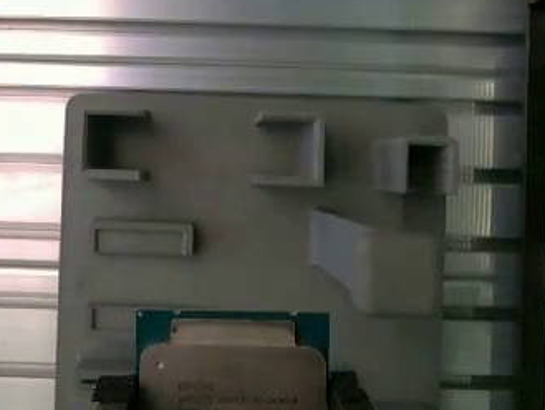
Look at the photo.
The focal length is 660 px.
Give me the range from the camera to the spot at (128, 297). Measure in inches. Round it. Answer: That's 15 in.
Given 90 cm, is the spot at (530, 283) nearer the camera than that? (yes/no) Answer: yes
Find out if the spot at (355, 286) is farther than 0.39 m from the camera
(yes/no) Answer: no
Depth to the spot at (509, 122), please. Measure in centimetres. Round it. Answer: Close to 40 cm.
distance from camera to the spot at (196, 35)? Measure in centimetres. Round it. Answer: It's roughly 37 cm from the lens.
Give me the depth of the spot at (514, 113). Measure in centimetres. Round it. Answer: The depth is 40 cm.
